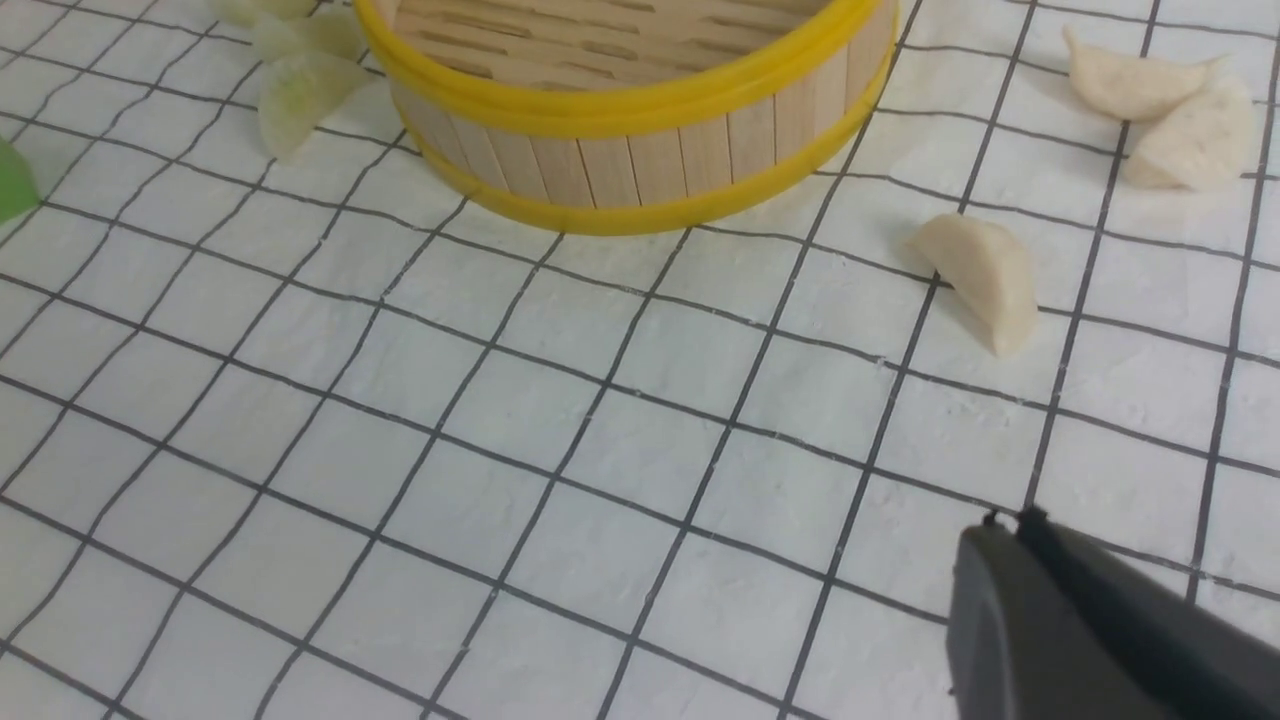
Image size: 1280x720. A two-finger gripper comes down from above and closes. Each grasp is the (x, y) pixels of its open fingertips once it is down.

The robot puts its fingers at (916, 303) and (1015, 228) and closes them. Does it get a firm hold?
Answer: Yes

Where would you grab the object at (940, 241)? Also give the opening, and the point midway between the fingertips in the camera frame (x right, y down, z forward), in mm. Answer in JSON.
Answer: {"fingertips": [[924, 300], [1034, 245]], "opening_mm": 47, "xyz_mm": [115, -37, 325]}

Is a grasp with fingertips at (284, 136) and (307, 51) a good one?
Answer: Yes

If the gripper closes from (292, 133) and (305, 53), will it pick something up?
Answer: Yes

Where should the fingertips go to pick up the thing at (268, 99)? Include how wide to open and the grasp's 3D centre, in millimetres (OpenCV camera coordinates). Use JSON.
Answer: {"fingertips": [[239, 101], [366, 61]], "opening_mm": 63, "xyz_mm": [-170, -142, 437]}

